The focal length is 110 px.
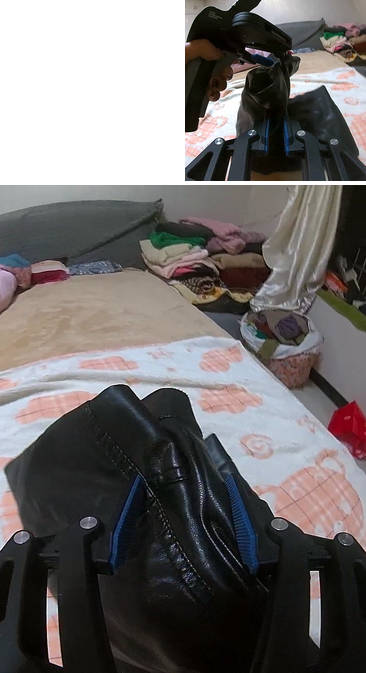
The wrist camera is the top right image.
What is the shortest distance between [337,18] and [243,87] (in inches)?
91.97

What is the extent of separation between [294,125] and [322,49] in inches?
80.81

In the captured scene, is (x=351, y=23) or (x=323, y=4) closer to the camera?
(x=351, y=23)

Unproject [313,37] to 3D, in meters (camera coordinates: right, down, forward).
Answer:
(0.719, -0.988, 1.757)

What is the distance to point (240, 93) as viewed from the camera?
1.845 feet

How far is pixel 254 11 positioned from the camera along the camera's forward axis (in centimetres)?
196.8

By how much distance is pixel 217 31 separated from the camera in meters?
0.084

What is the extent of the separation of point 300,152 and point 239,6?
0.172 metres

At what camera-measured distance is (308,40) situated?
1803mm

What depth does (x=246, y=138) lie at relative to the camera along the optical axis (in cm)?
7.2

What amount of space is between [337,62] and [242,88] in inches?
32.97

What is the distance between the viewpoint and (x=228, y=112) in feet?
1.382

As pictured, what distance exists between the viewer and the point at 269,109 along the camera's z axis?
117mm

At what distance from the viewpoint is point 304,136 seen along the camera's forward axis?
0.236 ft

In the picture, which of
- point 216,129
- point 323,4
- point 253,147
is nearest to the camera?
point 253,147

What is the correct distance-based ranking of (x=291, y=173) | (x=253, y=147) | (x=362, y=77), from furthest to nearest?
1. (x=362, y=77)
2. (x=291, y=173)
3. (x=253, y=147)

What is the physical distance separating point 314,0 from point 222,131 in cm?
261.2

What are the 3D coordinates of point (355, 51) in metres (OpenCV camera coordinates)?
(1.196, -0.575, 1.206)

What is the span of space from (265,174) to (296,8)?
251.4 cm

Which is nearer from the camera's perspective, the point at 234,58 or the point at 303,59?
the point at 234,58

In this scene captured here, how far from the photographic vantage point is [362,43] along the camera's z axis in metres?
1.121

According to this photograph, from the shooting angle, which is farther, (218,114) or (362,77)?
(362,77)

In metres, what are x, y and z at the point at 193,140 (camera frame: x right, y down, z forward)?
(-0.289, 0.182, 0.265)
